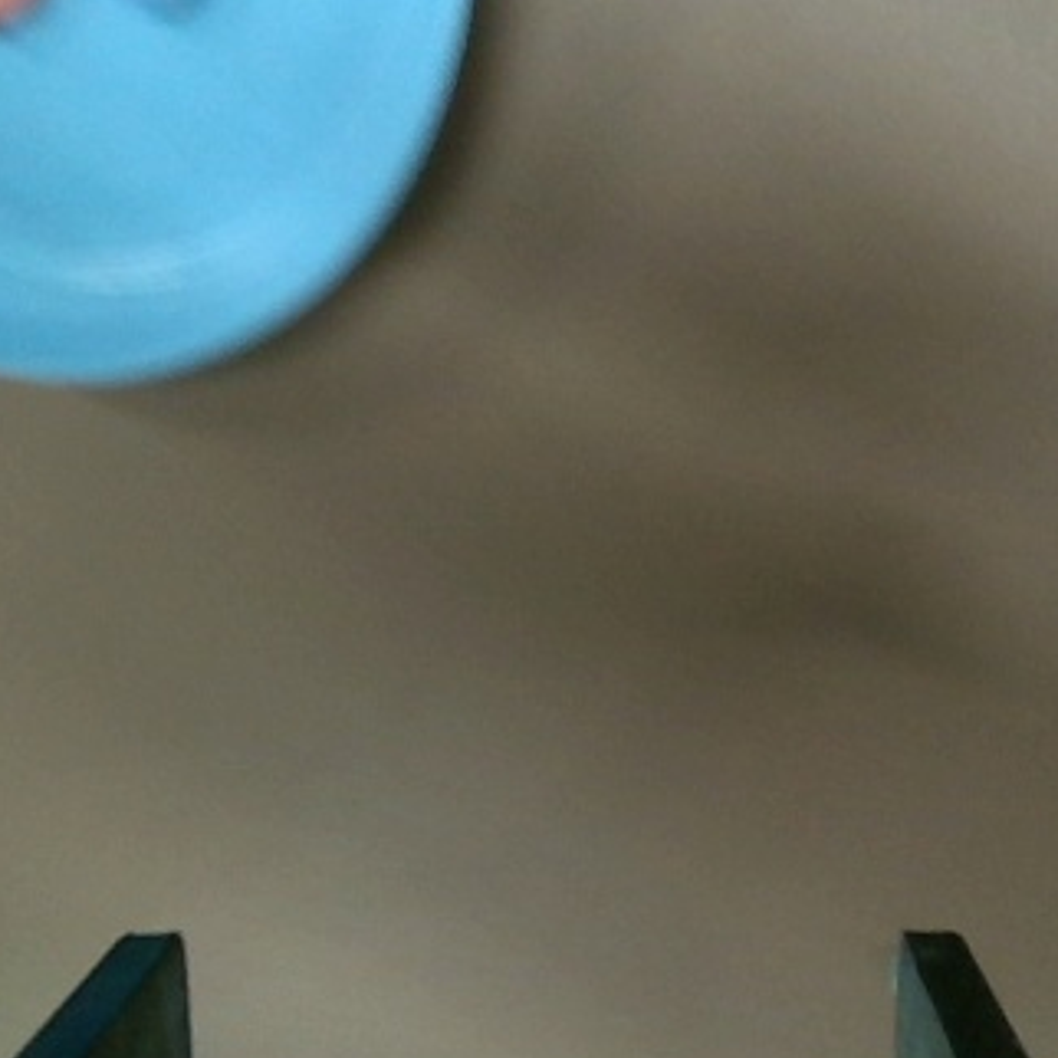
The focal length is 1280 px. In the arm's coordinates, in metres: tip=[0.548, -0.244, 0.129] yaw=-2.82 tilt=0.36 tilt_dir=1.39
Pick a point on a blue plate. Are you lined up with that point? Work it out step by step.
Blue plate: pixel (221, 179)
Where the gripper would land: (686, 525)
Gap right in the picture ≈ -0.098 m
Gap up in the picture ≈ 0.077 m
Picture right, in the arm's axes = (cos(yaw), sin(yaw)) = (cos(-2.82), sin(-2.82)) = (-0.949, -0.316)
Picture up, in the arm's axes = (-sin(yaw), cos(yaw)) = (0.316, -0.949)
Move = gap right * picture right + gap up * picture up = -0.098 * (-0.949, -0.316) + 0.077 * (0.316, -0.949) = (0.117, -0.042) m
New position = tip + move = (0.548, -0.244) + (0.117, -0.042) = (0.665, -0.286) m
Length of the move = sqrt(0.117^2 + (-0.042)^2) = 0.124 m
Lined up (within 0.02 m)? 0.124 >= 0.02, so no
